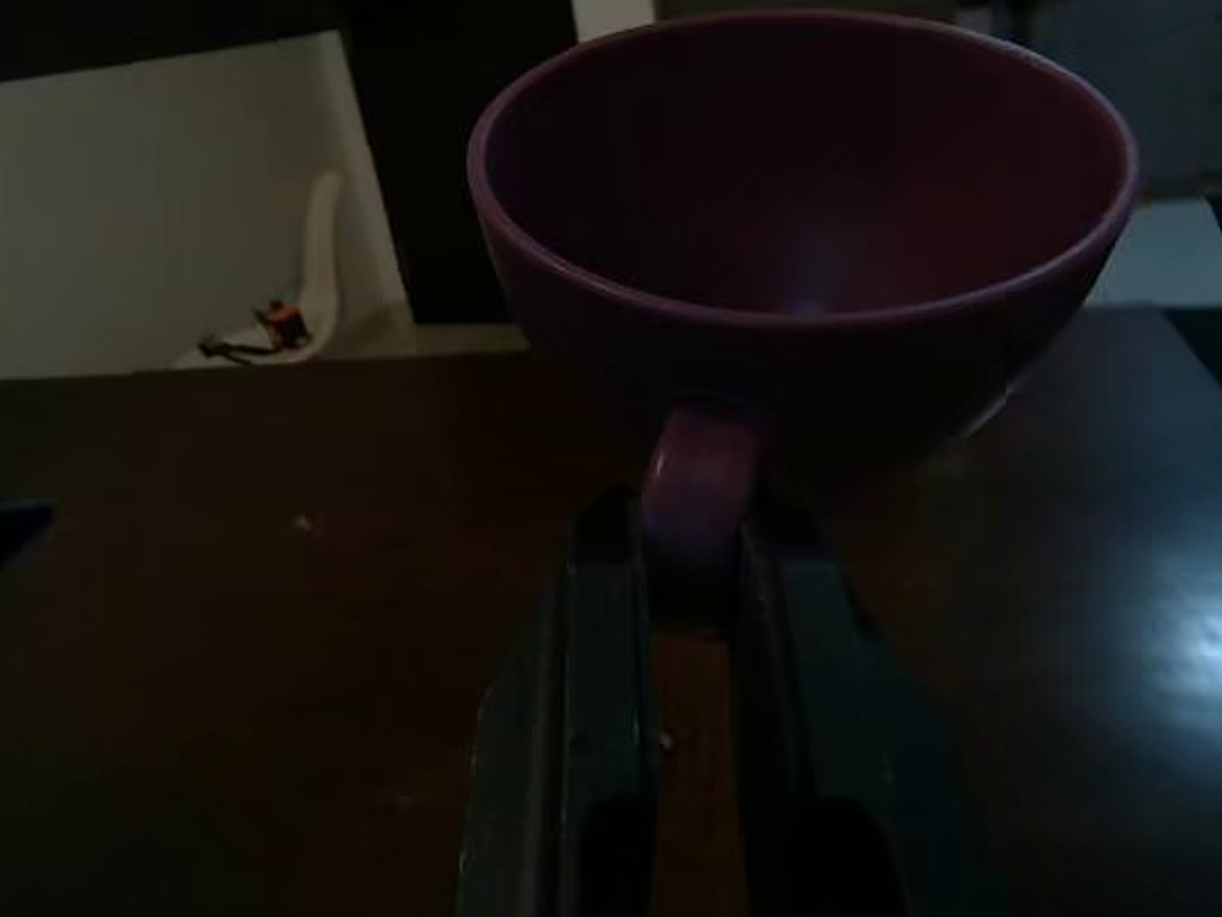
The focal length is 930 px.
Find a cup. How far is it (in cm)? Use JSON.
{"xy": [808, 194], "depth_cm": 16.8}
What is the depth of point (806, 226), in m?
0.169
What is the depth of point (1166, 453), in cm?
41.0
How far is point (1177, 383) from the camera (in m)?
0.464
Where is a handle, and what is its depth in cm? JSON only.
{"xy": [699, 490], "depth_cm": 9.9}
